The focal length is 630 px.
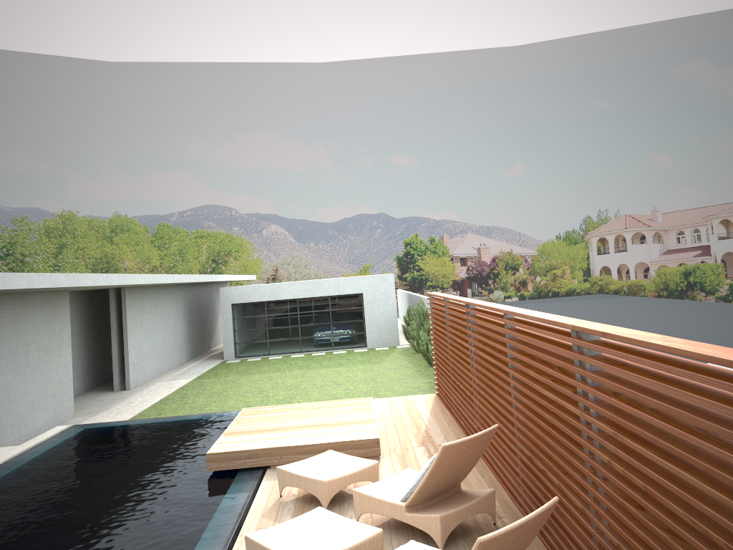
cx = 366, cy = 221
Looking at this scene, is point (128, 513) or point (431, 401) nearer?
point (128, 513)

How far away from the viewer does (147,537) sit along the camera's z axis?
5.57 meters

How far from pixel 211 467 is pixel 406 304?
25055 millimetres

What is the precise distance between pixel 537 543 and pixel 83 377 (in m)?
17.0

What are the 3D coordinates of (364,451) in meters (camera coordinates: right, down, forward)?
(-0.02, 2.65, 7.31)

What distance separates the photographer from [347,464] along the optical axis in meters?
6.30

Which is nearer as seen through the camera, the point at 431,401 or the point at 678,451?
the point at 678,451

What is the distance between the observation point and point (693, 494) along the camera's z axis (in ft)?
8.43

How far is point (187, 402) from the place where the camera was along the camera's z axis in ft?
51.2

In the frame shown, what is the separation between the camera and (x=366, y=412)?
8.72 m

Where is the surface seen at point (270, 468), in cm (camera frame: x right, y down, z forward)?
(-112, 285, 733)

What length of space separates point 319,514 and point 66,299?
11.7m

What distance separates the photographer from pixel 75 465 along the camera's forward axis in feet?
26.7

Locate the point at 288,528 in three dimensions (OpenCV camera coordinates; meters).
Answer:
(-0.59, 2.32, 4.79)

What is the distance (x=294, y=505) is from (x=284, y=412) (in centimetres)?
320

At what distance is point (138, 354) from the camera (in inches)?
758

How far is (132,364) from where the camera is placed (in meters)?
18.6

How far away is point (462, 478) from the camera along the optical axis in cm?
538

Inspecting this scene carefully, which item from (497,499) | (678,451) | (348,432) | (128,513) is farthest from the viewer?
(348,432)

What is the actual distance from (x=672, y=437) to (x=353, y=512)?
12.2 ft

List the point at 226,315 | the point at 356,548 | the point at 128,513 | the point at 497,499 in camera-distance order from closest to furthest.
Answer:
1. the point at 356,548
2. the point at 497,499
3. the point at 128,513
4. the point at 226,315

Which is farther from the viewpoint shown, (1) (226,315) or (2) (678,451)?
(1) (226,315)

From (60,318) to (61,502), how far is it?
8499 millimetres
